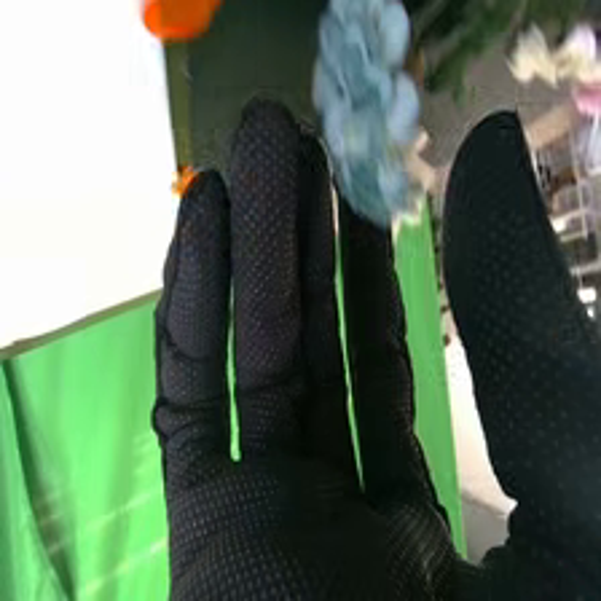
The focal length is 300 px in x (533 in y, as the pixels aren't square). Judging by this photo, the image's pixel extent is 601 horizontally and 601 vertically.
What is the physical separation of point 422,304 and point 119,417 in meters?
1.31

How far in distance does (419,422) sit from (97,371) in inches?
52.62

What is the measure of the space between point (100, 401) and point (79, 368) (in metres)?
0.10

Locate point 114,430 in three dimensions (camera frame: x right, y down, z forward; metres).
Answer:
(-0.689, 0.271, 1.094)

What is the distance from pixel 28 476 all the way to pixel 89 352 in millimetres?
279

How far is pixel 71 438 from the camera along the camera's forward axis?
104.7 centimetres

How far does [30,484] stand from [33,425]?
10.8 centimetres

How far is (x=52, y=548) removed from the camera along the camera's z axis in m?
1.01

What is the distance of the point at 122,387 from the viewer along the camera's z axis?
43.71 inches

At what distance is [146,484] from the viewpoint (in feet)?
3.67

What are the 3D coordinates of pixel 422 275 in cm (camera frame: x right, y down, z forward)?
(57.6, -6.4, 146.4)

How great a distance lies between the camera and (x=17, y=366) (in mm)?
1013

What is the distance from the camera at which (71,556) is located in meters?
1.02

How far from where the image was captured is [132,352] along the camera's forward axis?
1.13m

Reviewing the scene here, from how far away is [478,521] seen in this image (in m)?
3.05

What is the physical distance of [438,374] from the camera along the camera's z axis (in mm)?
1466

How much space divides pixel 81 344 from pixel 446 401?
155.8 cm

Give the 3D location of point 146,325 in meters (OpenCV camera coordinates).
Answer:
(-0.600, 0.059, 1.151)
